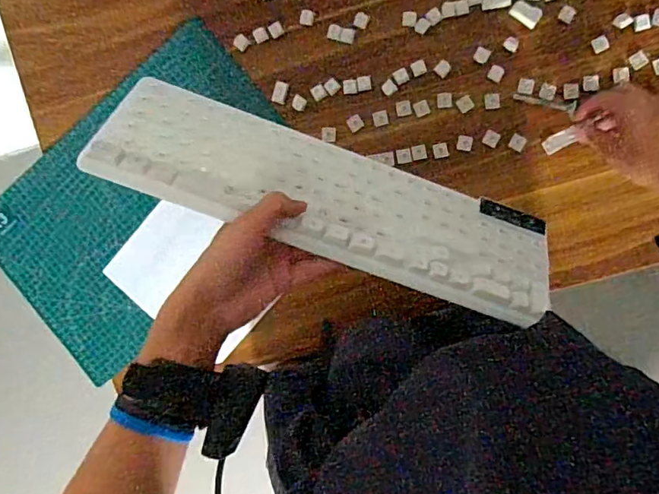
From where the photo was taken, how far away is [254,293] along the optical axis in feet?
1.412

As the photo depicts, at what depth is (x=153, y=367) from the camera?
15.41 inches

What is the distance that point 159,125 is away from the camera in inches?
18.51

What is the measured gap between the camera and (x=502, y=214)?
51.1cm

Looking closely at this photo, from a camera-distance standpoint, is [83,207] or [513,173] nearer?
[513,173]

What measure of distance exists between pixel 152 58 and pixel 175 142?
0.283m

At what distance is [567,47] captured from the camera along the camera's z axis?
0.636 meters

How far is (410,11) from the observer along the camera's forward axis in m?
0.652

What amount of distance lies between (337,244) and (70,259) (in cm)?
48.1

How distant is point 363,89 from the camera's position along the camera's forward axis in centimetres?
66.1

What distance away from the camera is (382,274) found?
0.435 m

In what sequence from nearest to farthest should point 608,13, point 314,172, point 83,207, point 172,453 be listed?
point 172,453 → point 314,172 → point 608,13 → point 83,207

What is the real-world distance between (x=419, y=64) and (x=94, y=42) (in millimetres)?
446

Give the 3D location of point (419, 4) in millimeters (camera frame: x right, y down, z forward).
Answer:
(119, -318, 658)

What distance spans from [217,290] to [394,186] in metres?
0.203

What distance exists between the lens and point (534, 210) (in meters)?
0.654

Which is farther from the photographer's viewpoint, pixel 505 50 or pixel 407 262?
pixel 505 50

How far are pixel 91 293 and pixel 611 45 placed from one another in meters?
0.779

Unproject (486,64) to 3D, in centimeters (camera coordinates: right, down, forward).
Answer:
(20.2, -23.4, 64.3)

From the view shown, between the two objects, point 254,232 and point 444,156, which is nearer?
point 254,232

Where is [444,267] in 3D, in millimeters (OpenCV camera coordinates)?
(101, 17, 446)

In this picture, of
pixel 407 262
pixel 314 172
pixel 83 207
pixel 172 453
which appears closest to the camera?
pixel 172 453

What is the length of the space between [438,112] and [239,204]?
0.337m
